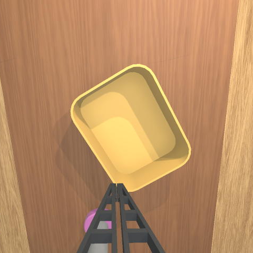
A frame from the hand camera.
Input: Is the bin @ (131, 127) out past 0.16 m from the camera? Answer yes or no.
Output: yes
Input: Checking: how far is point (241, 171) from my camera right now, in metres? Round it. Tell me briefly.
Output: Depth: 1.28 m.
Input: which is deeper point (86, 94) or point (223, 79)
Tell me briefly.
Output: That would be point (223, 79).
Input: So how far away from us is point (167, 229) in this picture, in metres? Round it. Tell me briefly.
Output: 0.47 m from the camera.
Input: Tell me if point (160, 38) is beyond 0.9 m from the camera. Answer yes or no.
Output: no
Input: Point (160, 38) is how far from the bin @ (131, 127), in metres? Round it. Tell me briefly.
Output: Looks like 0.22 m.
Input: Give the depth of point (39, 173) relative to the camera. [metres] Round it. Tell me briefly.
Output: Around 0.40 m.
Input: I'd like the distance from the camera to point (20, 88). [metres] Round it. Tell me briefly.
Output: Point (20, 88) sits about 0.36 m away.
